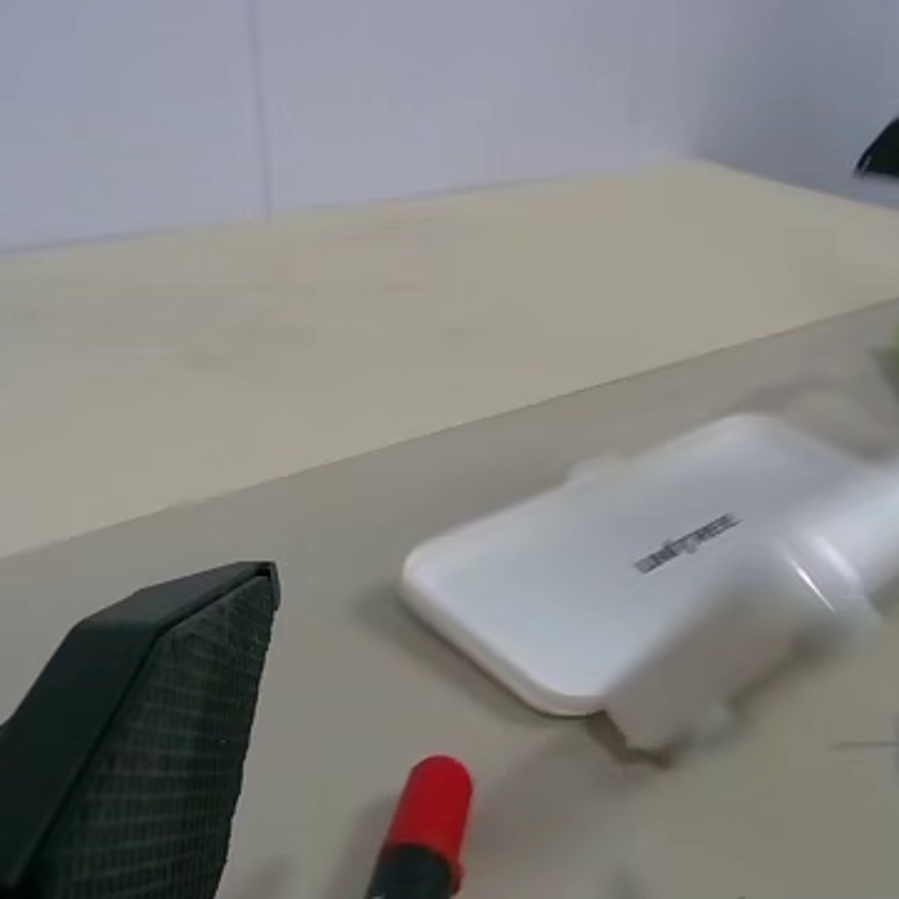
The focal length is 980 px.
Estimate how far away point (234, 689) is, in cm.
9.0
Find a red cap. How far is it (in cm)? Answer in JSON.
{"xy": [433, 808], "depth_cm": 21.9}
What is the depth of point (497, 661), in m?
0.28
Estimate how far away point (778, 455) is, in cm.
41.1
